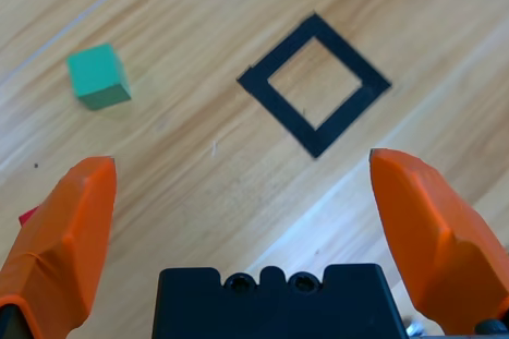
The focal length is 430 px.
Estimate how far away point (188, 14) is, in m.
0.415
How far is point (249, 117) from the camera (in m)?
0.389
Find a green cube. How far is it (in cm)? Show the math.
Location: (100, 85)
Edges: (89, 49), (107, 106)
Apparent size = sqrt((107 - 89)^2 + (106 - 49)^2) = 60 px
Real size ≈ 5.2 cm
Distance = focal length * real size / apparent size = 430 * 5.2 / 60 = 37.3 cm
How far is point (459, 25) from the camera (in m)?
0.398
